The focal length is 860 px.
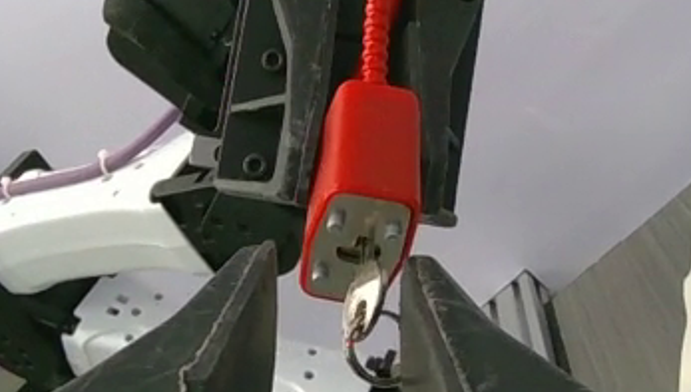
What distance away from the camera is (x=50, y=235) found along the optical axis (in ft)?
1.558

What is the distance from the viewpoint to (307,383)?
0.511 meters

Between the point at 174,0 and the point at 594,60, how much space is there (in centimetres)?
50.5

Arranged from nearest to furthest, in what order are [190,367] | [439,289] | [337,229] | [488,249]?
[190,367]
[439,289]
[337,229]
[488,249]

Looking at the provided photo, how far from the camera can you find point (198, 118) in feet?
1.169

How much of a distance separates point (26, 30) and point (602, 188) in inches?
21.22

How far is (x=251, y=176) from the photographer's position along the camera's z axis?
237 mm

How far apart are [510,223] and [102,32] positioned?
16.20 inches

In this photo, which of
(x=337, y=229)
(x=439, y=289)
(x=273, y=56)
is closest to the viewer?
(x=439, y=289)

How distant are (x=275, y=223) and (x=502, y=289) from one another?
0.504 m

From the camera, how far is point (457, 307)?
0.112m

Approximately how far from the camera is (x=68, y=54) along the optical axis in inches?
30.32

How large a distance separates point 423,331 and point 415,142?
6.2 cm

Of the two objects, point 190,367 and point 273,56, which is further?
point 273,56

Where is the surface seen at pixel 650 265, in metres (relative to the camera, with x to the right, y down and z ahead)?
(0.234, 0.053, 0.662)

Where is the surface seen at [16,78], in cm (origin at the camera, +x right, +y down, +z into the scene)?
(-30.0, -10.8, 78.3)

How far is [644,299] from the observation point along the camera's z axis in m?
0.636

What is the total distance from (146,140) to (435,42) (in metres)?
0.269

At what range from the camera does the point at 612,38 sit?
731 mm

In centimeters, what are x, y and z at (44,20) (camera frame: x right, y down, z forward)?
(-26.7, -15.6, 75.9)

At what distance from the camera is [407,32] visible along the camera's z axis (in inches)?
8.09

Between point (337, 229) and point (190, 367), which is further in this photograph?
point (337, 229)

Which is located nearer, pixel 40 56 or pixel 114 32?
pixel 114 32
